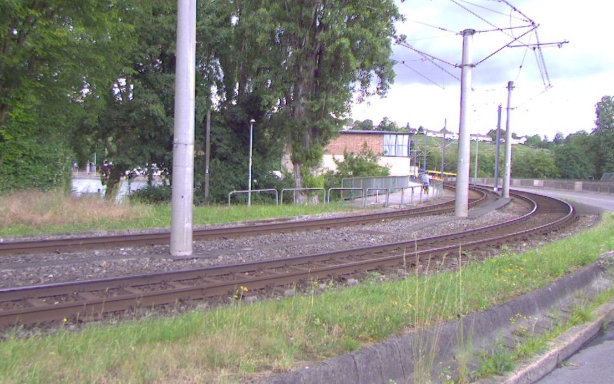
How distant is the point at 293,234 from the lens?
1315 centimetres

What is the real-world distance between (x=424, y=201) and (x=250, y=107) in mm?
10788

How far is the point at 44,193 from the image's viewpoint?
645 inches

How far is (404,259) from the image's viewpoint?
32.3 feet

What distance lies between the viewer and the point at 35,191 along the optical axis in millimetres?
16549

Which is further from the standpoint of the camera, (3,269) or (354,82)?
(354,82)

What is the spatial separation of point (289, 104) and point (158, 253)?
17.5m

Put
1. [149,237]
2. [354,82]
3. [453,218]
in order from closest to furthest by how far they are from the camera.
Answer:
[149,237], [453,218], [354,82]

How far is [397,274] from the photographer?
25.4 ft

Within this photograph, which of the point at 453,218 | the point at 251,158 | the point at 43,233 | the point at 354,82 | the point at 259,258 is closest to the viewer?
the point at 259,258

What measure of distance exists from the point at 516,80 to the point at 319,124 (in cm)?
1548

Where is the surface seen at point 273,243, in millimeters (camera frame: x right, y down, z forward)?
(-751, 1073, 12049)

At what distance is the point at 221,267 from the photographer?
8.76 metres

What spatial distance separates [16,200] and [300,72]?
14.4m

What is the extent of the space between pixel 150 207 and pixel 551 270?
443 inches

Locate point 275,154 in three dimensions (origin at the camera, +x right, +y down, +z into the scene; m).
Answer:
(-2.03, -2.24, 34.34)

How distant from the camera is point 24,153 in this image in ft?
54.3

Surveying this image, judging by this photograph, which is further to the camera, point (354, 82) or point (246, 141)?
point (246, 141)

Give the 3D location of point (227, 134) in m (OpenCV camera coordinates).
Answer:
(-4.10, -2.87, 28.02)

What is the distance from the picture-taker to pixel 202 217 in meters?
16.1

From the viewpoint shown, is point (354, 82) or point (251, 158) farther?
point (251, 158)

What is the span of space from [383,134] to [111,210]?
47201 millimetres

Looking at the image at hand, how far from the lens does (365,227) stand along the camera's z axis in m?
15.5
